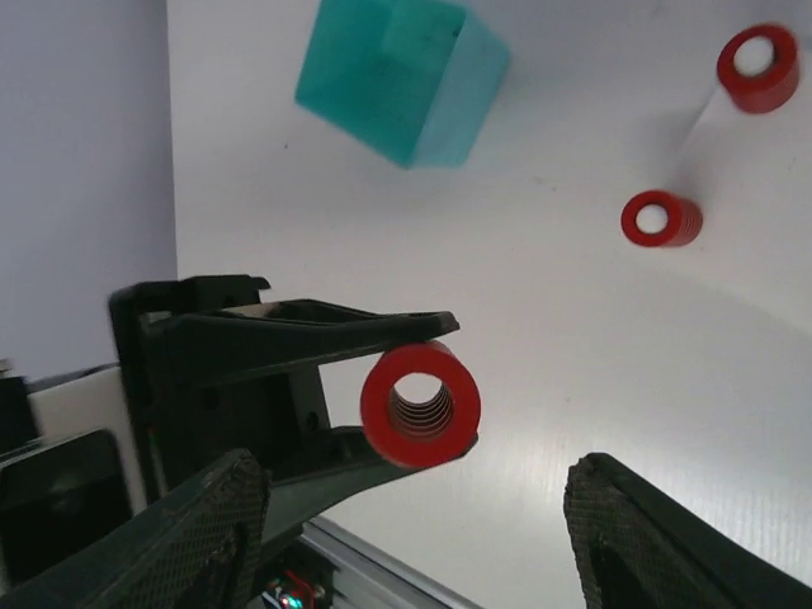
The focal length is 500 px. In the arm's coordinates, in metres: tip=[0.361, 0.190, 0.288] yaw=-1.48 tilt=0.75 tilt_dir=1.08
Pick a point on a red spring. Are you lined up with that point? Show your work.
Red spring: pixel (426, 434)
Spot straight below the gripper: (681, 329)
Gap right in the image ≈ -0.019 m
Gap up in the image ≈ -0.004 m
Image right, in the arm's axes = (cos(yaw), sin(yaw)) = (cos(-1.48), sin(-1.48)) = (0.091, -0.996)
Image up, in the arm's axes = (-sin(yaw), cos(yaw)) = (0.996, 0.091)
Move = gap right * image right + gap up * image up = -0.019 * (0.091, -0.996) + (-0.004) * (0.996, 0.091) = (-0.006, 0.019) m
Goal = tip + move = (0.361, 0.190) + (-0.006, 0.019) = (0.355, 0.209) m
Distance to move = sqrt((-0.006)^2 + 0.019^2) = 0.01992 m
Lined up (within 0.02 m)? 0.01992 < 0.02, so yes
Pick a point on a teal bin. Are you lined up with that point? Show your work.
Teal bin: pixel (401, 72)
Spot straight below the gripper: (681, 329)
Gap right in the image ≈ -0.214 m
Gap up in the image ≈ 0.207 m
Image right, in the arm's axes = (cos(yaw), sin(yaw)) = (cos(-1.48), sin(-1.48)) = (0.091, -0.996)
Image up, in the arm's axes = (-sin(yaw), cos(yaw)) = (0.996, 0.091)
Move = gap right * image right + gap up * image up = -0.214 * (0.091, -0.996) + 0.207 * (0.996, 0.091) = (0.187, 0.232) m
Goal = tip + move = (0.361, 0.190) + (0.187, 0.232) = (0.548, 0.422) m
Distance to move = sqrt(0.187^2 + 0.232^2) = 0.298 m
Lined up (within 0.02 m)? 0.298 >= 0.02, so no
